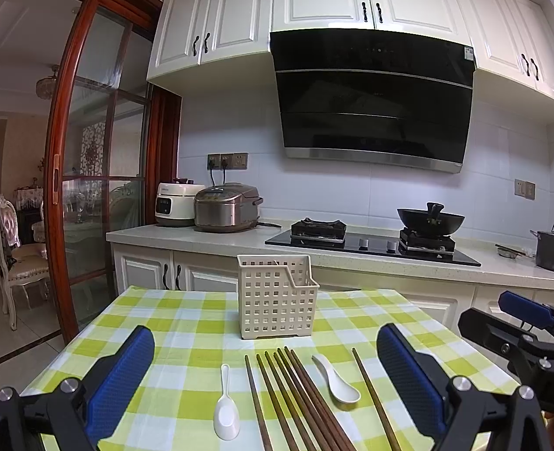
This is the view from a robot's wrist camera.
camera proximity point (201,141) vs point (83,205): point (83,205)
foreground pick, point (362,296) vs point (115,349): point (115,349)
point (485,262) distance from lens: 79.9 cm
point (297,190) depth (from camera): 142.6 cm
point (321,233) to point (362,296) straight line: 37.7 cm
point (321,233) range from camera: 105.3 cm
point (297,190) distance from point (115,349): 118.9 cm
